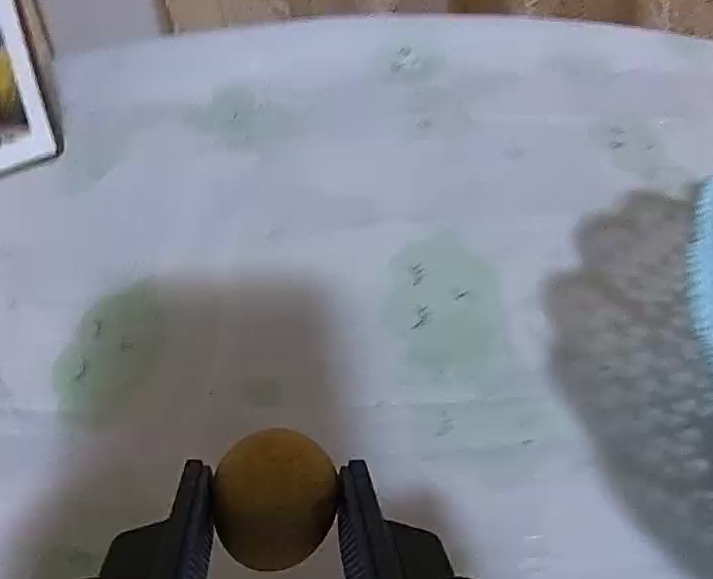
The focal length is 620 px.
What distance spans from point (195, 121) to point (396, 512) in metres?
0.266

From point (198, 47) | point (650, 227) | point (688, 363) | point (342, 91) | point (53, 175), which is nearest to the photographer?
point (688, 363)

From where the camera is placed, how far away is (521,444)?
0.176m

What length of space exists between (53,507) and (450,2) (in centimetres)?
65.4

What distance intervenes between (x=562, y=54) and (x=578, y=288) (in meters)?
0.228

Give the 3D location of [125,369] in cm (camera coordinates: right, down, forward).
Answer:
(-8.2, 2.8, 20.8)

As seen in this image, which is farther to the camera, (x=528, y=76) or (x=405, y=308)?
(x=528, y=76)

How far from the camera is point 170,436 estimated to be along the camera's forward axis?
0.185 meters

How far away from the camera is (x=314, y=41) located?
38.7cm

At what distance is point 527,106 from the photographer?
1.091 feet

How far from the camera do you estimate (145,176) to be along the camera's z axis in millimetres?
304

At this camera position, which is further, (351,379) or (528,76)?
(528,76)

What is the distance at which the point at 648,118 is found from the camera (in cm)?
32.3

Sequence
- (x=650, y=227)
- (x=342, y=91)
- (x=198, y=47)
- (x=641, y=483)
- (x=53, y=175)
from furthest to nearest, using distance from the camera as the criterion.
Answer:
(x=198, y=47), (x=342, y=91), (x=53, y=175), (x=650, y=227), (x=641, y=483)

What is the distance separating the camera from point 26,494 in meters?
0.169

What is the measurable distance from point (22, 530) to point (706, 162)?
1.139 feet

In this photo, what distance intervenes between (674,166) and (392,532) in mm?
267

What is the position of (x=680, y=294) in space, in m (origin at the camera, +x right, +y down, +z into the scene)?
(0.127, 0.000, 0.219)

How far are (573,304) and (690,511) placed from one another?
3.50 inches

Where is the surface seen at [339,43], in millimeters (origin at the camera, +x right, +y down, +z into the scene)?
(-8, -162, 387)

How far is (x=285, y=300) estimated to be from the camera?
0.228 metres

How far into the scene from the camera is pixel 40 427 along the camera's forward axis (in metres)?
0.189

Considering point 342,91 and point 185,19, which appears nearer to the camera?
point 342,91
